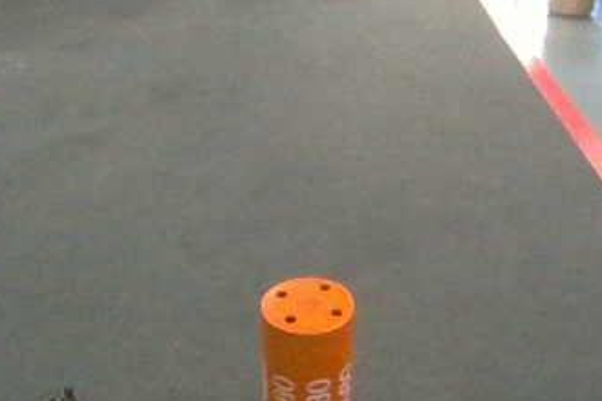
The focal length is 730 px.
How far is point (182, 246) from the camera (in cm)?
55.5
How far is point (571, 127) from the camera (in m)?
0.79
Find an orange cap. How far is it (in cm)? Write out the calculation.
Location: (308, 368)
Edges: (264, 366), (352, 366)
Size in pixels = 352 - 264 = 88 px
True size ~ 4.2 cm
Distance = focal length * true size / size in pixels = 730 * 4.2 / 88 = 34.8 cm
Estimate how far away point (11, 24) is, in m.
1.11
